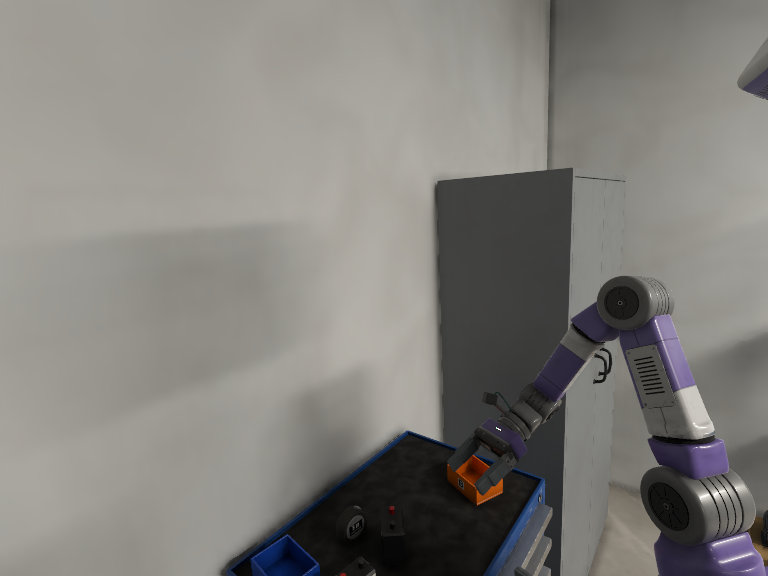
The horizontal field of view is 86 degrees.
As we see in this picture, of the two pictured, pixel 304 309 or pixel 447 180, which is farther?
pixel 447 180

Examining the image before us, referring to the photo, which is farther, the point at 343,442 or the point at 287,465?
the point at 343,442

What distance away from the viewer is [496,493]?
1076 mm

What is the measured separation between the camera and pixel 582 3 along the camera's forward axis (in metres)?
2.142

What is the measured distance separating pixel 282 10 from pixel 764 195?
2156 millimetres

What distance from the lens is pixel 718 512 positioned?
60.0 cm

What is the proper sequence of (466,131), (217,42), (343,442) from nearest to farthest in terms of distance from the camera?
1. (217,42)
2. (343,442)
3. (466,131)

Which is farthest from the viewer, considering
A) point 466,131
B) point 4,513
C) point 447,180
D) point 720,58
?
point 720,58

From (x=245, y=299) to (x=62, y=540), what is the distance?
19.60 inches

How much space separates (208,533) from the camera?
0.870 m

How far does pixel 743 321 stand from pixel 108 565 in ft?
8.388

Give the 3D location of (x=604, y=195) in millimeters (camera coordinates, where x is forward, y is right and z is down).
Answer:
(1529, 819, -343)

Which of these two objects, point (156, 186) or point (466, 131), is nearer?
point (156, 186)

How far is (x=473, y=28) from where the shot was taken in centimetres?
159.4

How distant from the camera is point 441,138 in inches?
57.98

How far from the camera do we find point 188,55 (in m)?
0.763

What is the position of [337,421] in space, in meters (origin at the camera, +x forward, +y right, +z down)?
(1.157, -0.131, 0.375)

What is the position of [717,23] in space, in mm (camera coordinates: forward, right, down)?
(1841, 1491, -1182)

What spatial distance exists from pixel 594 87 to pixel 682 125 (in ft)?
1.539

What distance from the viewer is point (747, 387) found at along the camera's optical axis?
201.0cm

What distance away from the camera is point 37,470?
2.079ft

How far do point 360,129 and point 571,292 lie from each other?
79.5cm

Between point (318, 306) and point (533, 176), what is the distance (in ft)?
2.474
